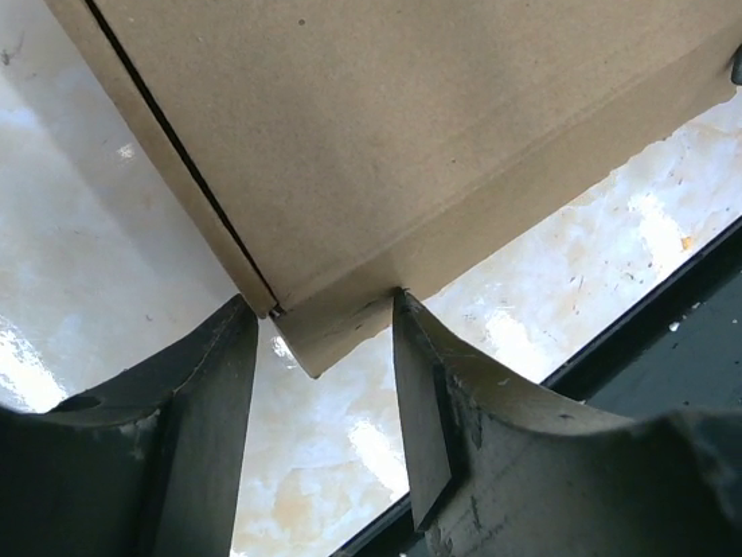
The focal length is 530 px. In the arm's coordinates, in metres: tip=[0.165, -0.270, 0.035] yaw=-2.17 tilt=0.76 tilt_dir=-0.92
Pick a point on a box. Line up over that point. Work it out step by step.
Box: at (367, 97)
Going straight down, the gripper lands at: (322, 306)
Offset right in the image ≈ 0.002 m
Offset up in the image ≈ 0.054 m
Image right, in the arm's axes = (cos(yaw), sin(yaw)) = (cos(-2.17), sin(-2.17)) = (-0.564, -0.826)
Image up, in the arm's axes = (-sin(yaw), cos(yaw)) = (0.826, -0.564)
Move = offset right × image right + offset up × image up = 0.002 × (-0.564, -0.826) + 0.054 × (0.826, -0.564) = (0.043, -0.032) m
New position = tip + move = (0.165, -0.270) + (0.043, -0.032) = (0.208, -0.302) m
Length of the move = √(0.043² + (-0.032)²) = 0.054 m
Already lined up (within 0.02 m)? 0.054 ≥ 0.02, so no
